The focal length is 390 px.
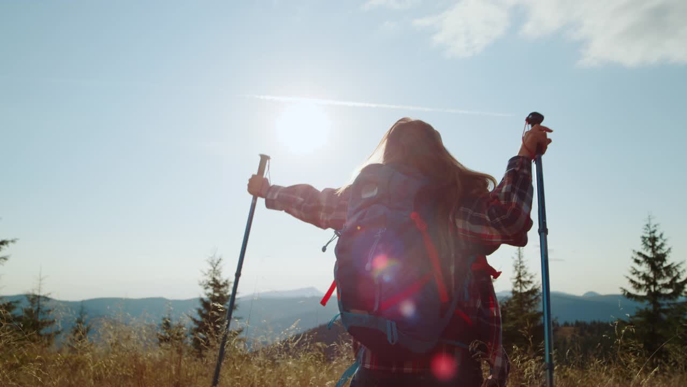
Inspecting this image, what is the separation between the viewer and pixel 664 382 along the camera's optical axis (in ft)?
15.0

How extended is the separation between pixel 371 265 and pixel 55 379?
3154 millimetres

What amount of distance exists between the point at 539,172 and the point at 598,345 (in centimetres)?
194

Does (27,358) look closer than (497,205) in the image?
No

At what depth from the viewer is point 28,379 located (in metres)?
3.12

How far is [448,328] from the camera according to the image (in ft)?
5.77

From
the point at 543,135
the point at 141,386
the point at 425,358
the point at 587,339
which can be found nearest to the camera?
the point at 425,358

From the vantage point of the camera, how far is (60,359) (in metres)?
4.20

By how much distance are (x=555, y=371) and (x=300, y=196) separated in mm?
3781

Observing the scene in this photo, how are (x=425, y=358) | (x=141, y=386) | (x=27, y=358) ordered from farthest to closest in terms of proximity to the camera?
1. (x=27, y=358)
2. (x=141, y=386)
3. (x=425, y=358)

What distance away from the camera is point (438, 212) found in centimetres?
184

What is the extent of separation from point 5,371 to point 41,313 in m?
2.77

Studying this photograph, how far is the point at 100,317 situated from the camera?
467 cm

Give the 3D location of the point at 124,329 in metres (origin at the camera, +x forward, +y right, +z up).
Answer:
(4.21, -2.38, -1.48)

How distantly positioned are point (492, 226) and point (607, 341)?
4.41 meters

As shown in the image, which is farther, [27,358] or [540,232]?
[27,358]

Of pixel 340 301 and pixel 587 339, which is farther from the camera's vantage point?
pixel 587 339

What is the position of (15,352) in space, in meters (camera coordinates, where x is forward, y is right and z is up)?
(3.76, -3.18, -1.54)

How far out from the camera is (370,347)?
68.1 inches

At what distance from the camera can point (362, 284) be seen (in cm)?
180

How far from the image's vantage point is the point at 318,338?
542 cm

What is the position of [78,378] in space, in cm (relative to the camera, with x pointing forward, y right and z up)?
(346, -237, -165)

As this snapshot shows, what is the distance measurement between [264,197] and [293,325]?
54.5 inches
